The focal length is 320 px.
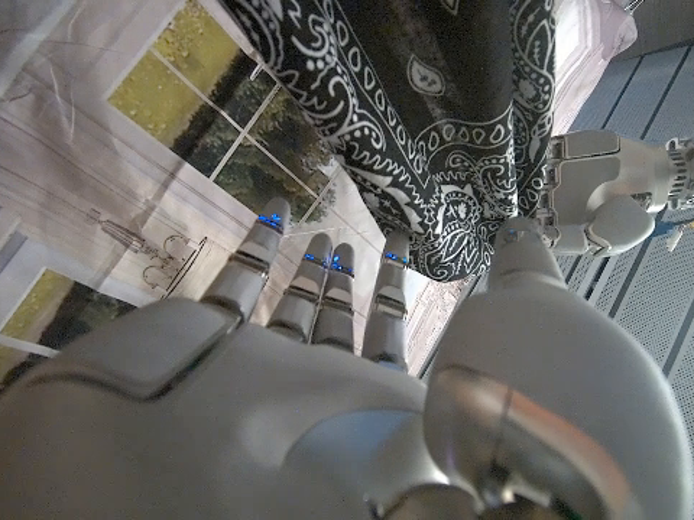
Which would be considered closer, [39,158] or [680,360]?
[39,158]

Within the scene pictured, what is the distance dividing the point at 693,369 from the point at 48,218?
1.546 metres

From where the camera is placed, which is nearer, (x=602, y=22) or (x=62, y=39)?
(x=62, y=39)

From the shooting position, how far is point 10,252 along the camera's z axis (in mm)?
392

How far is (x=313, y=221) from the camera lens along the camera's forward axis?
50.4 centimetres

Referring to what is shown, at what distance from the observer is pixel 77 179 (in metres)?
0.401

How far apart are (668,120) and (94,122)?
2012 mm

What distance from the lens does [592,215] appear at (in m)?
0.267

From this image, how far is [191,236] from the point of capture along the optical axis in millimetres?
455

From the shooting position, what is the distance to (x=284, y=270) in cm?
51.7

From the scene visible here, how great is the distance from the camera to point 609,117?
154.5cm

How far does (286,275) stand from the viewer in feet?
1.707

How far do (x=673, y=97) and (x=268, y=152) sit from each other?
1.942 meters

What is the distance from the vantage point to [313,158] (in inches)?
18.98

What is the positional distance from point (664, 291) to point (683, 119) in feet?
2.587

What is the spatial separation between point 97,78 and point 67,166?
0.097m

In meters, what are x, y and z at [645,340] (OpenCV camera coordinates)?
(1.035, 0.257, 1.019)

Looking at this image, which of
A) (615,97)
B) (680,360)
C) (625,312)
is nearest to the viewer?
(680,360)

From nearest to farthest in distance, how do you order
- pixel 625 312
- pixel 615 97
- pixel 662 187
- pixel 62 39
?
1. pixel 662 187
2. pixel 62 39
3. pixel 625 312
4. pixel 615 97

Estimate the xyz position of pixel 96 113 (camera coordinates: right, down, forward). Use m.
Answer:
(-0.276, -0.150, 0.389)

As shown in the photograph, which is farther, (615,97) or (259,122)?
(615,97)

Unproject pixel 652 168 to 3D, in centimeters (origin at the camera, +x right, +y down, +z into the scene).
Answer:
(26.4, -7.3, 25.7)

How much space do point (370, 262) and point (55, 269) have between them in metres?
0.405
